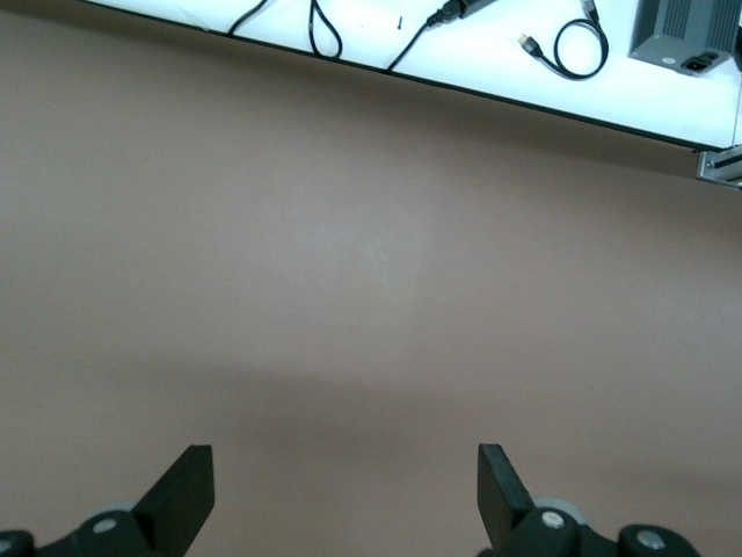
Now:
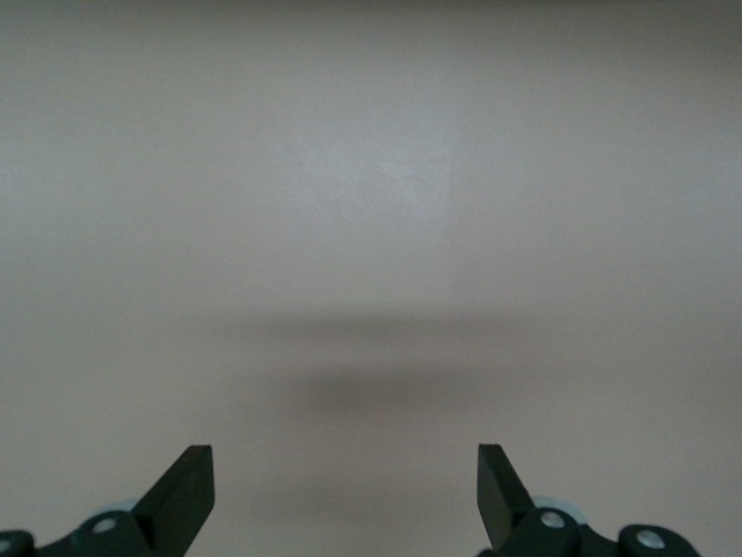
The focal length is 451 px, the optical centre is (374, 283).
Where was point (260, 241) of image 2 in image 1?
[240, 296]
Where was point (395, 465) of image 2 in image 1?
[328, 530]
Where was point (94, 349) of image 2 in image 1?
[49, 373]
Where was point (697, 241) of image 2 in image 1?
[614, 358]
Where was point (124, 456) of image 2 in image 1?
[51, 489]
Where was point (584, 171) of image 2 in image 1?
[531, 284]
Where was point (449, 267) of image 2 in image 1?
[407, 347]
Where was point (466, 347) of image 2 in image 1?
[411, 423]
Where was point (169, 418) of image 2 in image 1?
[111, 454]
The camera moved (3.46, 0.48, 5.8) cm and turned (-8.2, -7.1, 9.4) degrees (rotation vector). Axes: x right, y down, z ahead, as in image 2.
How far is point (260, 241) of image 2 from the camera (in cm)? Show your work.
Match in image 1: (240, 296)
Lens distortion: small
Without the rotation = (240, 296) rotated by (8.2, 7.1, -9.4) degrees = (297, 249)
Disparity in x = 297 - 260 = 37 px
Pixels from centre = 297 - 374 = -77 px
Depth = (focal length · move right - pixels from centre · move ahead) / disparity = (451 · 3.46 - (-77) · 5.8) / 37 = (1560.46 - (-446.6)) / 37 = 2007.06 / 37 = 54.2 cm
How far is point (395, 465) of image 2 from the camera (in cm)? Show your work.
Match in image 1: (328, 530)
Lens distortion: small
Without the rotation = (328, 530) rotated by (8.2, 7.1, -9.4) degrees = (418, 451)
Disparity in x = 418 - 395 = 23 px
Pixels from centre = 418 - 374 = 44 px
Depth = (focal length · move right - pixels from centre · move ahead) / disparity = (451 · 3.46 - 44 · 5.8) / 23 = (1560.46 - 255.2) / 23 = 1305.26 / 23 = 56.8 cm
